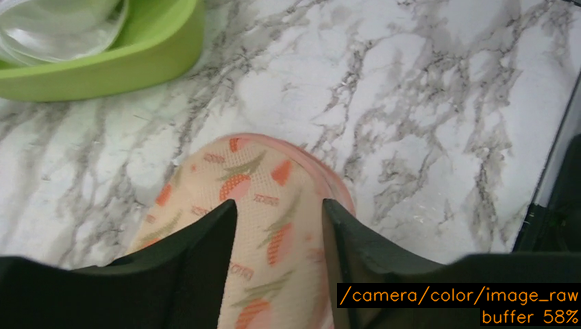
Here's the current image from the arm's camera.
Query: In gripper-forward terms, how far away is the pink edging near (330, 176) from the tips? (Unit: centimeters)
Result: 8.5
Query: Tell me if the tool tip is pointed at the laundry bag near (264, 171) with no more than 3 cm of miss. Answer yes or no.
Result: No.
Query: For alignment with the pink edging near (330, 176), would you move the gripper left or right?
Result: right
